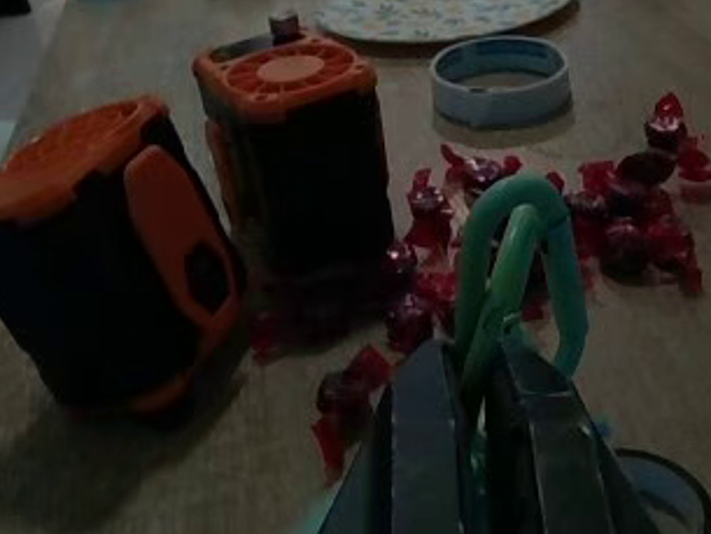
Range to the spot at (276, 276) (cm)? A rough figure will do. Number only.

39

Guess how far the spot at (31, 273) is from the lens. Use cm. A rough figure will do. Number only.

30

Less than 70 cm from the camera: is that where the spot at (677, 383) is?

Yes.

Need the farther of the spot at (15, 488) and the spot at (695, 171) from the camera.

spot at (695, 171)

How far apart, point to point, are the spot at (695, 171) and the spot at (276, 276) (cm)? A rough figure will do. Number only.

19

Give the 3D distance separating the spot at (15, 488) and the spot at (31, 273). Use cm. A rough figure will do. Number only.

7

What's the 3D distance the spot at (672, 243) to the spot at (677, 383) (cm)? A rough figure will do. Number only.

7

